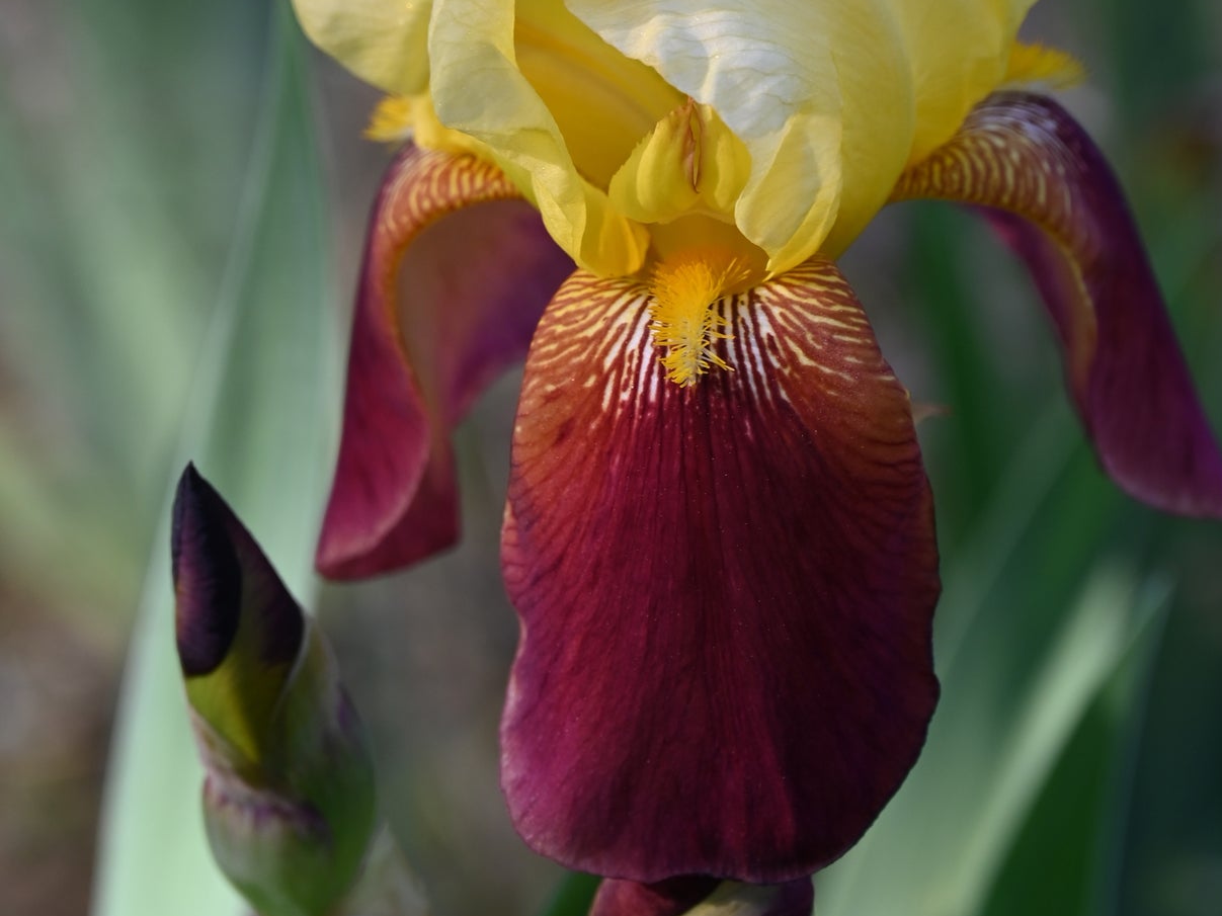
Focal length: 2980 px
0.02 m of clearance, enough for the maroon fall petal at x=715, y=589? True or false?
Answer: False
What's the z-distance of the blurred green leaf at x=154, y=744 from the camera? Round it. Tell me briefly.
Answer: Looks like 0.42 m.
